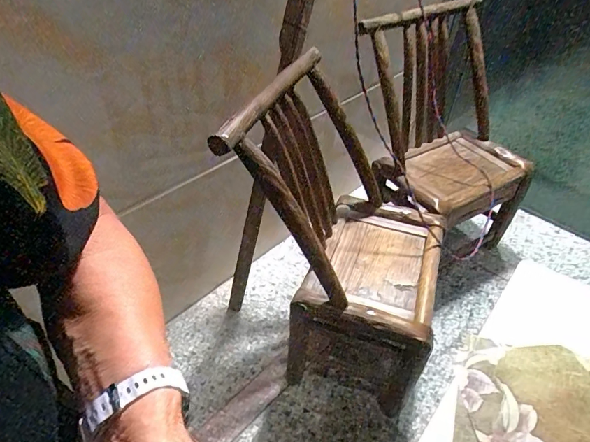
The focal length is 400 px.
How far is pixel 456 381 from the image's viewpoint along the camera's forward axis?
0.885 feet

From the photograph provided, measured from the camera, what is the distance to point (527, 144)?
5.898 ft

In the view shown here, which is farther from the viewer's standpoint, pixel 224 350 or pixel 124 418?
pixel 224 350

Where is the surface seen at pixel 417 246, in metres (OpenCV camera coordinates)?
(0.270, 0.056, 0.870)

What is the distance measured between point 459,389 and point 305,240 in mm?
401

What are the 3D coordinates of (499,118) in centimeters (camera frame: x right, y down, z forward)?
(85.0, -42.6, 164.6)

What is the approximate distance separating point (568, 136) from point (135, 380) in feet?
6.054

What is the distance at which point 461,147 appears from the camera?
1105 mm

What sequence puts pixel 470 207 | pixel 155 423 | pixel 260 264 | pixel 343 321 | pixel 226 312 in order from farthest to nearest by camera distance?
pixel 260 264 > pixel 226 312 > pixel 470 207 > pixel 343 321 > pixel 155 423

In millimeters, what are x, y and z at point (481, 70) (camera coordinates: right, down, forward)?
(520, -419, 1101)

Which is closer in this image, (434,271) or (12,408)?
(12,408)

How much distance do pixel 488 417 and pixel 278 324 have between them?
2.733 feet

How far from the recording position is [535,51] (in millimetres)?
1139

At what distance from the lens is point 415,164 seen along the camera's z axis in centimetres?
107.4

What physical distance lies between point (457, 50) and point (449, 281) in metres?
0.632

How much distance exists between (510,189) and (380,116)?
1.243 feet

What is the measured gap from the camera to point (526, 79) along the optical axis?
4.334ft

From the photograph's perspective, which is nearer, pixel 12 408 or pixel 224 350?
pixel 12 408

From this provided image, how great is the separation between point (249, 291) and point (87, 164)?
33.33 inches

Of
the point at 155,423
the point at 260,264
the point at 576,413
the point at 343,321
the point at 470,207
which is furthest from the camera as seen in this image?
the point at 260,264

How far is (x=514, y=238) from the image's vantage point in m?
1.292

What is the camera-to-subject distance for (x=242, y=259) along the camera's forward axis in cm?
106.4

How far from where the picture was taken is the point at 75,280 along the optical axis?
0.284 m
